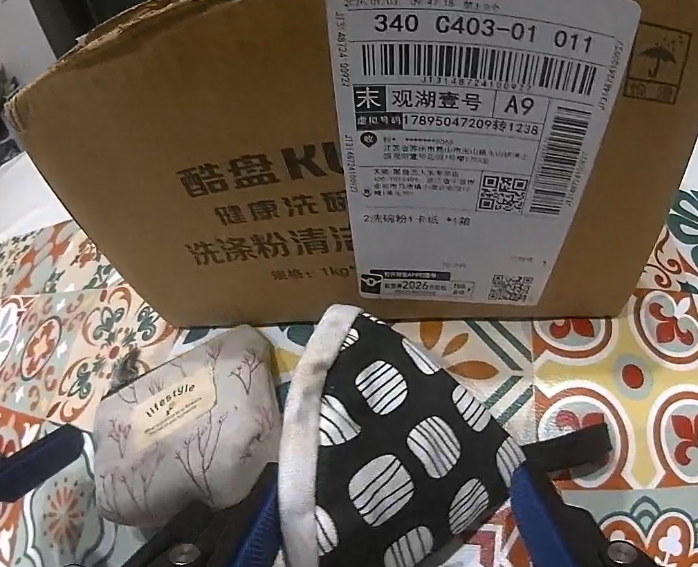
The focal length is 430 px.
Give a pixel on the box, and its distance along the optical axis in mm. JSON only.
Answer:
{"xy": [396, 157], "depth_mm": 120}

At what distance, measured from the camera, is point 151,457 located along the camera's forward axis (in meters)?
0.149

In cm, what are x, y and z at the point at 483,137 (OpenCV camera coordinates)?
(3.6, -4.1, 10.9)

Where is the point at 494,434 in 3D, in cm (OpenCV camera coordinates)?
(4.8, 4.9, 12.9)

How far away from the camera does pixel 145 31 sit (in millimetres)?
91

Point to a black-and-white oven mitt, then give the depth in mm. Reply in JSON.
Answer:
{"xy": [396, 468], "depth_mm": 106}

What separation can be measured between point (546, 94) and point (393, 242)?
7.3 centimetres

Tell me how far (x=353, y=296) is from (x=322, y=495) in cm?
9.2

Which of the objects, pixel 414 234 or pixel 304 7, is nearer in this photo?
pixel 304 7

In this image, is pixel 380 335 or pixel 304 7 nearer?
pixel 304 7

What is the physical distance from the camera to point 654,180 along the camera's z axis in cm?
10.6

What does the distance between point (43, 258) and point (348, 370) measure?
0.364 metres

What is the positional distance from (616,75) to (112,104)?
0.459ft

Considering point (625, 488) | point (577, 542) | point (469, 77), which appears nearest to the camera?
point (577, 542)

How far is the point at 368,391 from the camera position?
122 mm

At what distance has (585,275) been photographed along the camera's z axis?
147mm

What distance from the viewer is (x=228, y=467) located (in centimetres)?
13.4

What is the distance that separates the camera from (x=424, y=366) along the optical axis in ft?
0.453

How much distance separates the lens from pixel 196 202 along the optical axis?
0.467 ft

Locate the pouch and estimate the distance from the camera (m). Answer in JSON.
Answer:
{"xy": [188, 433], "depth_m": 0.151}
